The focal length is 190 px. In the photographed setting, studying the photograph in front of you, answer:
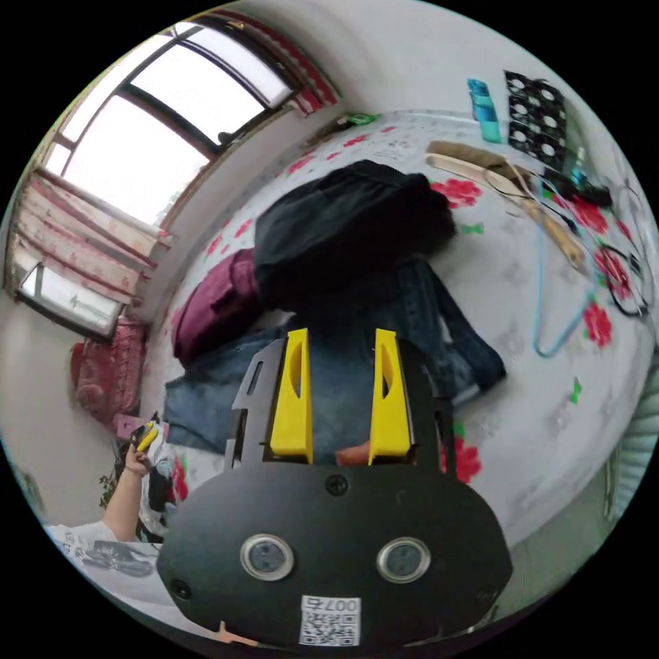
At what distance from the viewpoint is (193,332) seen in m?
0.492

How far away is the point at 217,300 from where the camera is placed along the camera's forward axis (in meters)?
0.467

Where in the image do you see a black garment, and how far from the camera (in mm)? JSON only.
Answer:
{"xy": [350, 226], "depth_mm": 283}

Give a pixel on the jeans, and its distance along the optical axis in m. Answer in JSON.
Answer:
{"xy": [340, 391], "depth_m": 0.317}

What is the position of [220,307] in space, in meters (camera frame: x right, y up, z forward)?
(-0.294, 0.078, 0.469)

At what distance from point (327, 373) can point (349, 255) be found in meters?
0.210

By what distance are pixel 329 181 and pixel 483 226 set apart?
1.166 ft

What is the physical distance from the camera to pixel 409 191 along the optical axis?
257 mm

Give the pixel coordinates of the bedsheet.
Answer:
(507,288)

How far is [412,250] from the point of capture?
323 mm

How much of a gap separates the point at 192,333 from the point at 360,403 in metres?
0.514

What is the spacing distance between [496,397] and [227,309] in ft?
1.960

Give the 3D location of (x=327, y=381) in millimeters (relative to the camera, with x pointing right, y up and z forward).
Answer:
(-6, -78, 337)

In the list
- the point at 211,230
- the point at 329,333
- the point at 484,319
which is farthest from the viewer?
the point at 211,230

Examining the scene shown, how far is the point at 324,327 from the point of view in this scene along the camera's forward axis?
38.6 centimetres

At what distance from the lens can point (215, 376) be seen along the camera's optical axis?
1.708ft

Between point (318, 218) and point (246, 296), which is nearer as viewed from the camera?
point (318, 218)

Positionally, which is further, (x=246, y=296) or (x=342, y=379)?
(x=246, y=296)

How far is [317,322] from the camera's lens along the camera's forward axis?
39.7 centimetres

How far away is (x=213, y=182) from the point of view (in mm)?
1077
